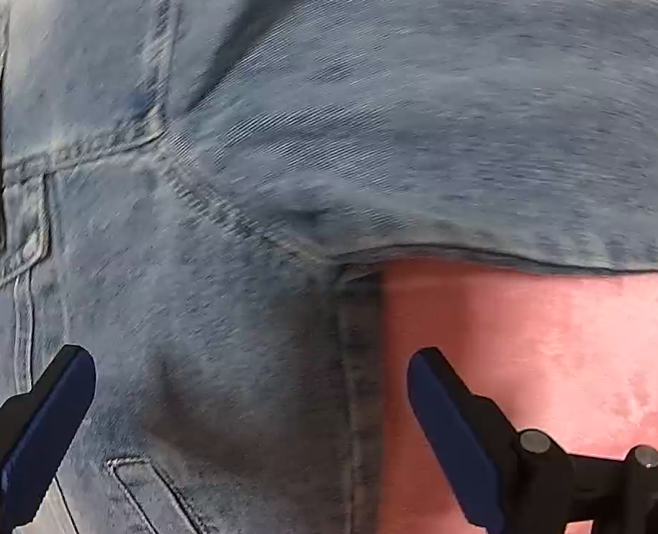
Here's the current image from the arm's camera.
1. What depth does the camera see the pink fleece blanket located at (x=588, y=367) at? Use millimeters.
178 mm
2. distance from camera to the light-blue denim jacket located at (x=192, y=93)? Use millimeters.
160 mm
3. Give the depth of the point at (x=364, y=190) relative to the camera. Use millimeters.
154 mm
